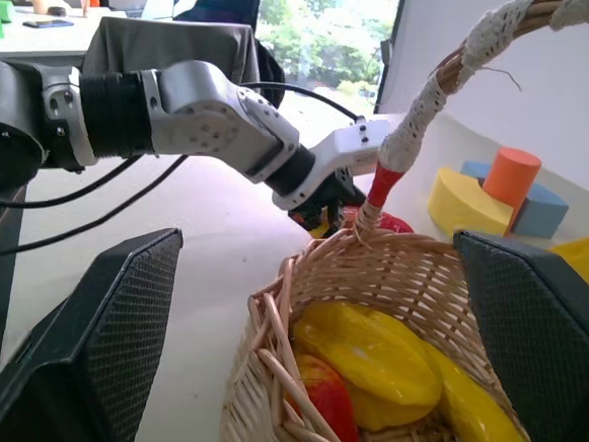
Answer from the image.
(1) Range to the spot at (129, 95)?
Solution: Approximately 9.5in.
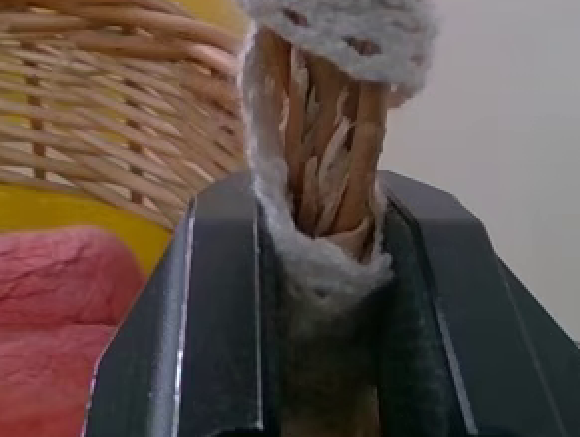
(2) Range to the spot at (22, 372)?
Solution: Approximately 6.2in.
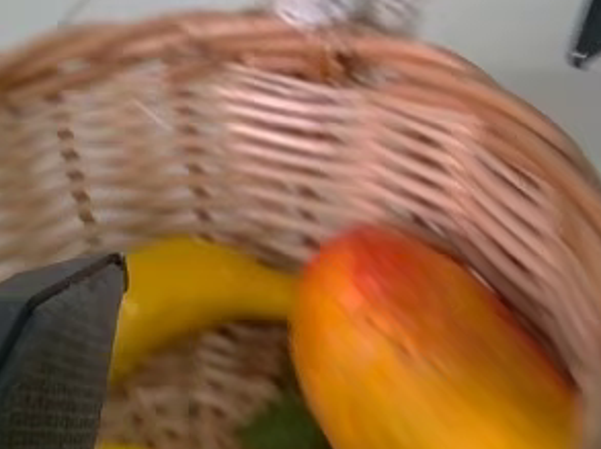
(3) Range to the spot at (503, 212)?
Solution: Approximately 7.2in.
